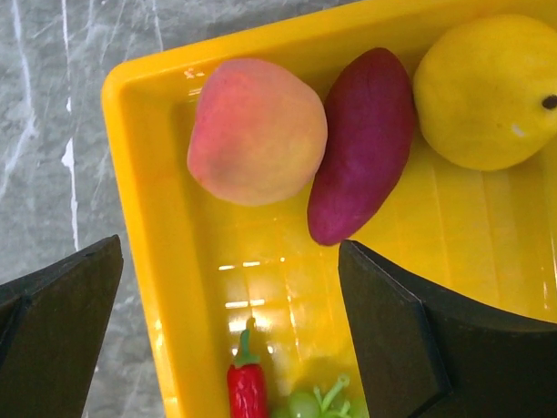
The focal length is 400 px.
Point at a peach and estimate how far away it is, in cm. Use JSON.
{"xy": [258, 139], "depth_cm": 17.9}
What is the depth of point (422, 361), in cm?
7.9
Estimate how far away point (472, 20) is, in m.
0.191
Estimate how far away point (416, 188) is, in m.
0.241
